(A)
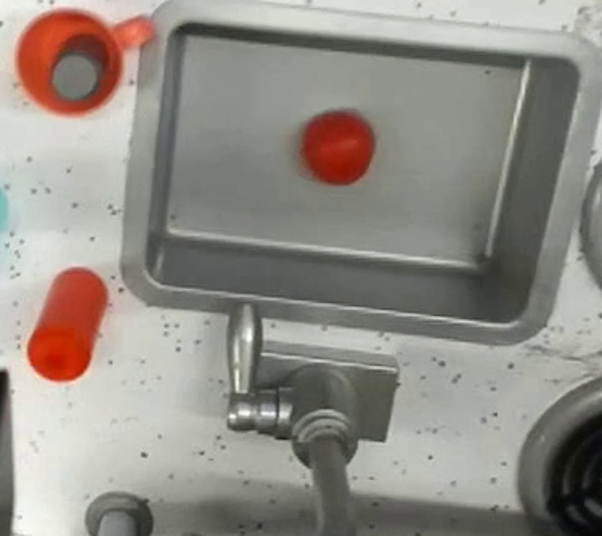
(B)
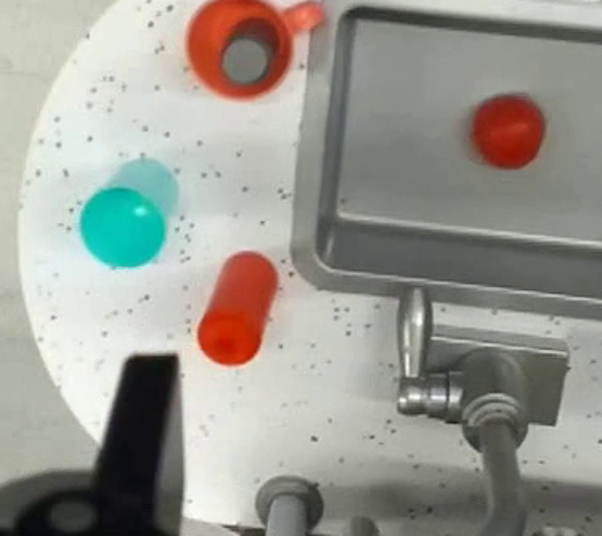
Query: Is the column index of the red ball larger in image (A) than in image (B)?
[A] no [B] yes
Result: [A]
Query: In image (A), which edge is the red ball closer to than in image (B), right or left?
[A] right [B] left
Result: [B]
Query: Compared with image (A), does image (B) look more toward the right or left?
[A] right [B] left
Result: [B]
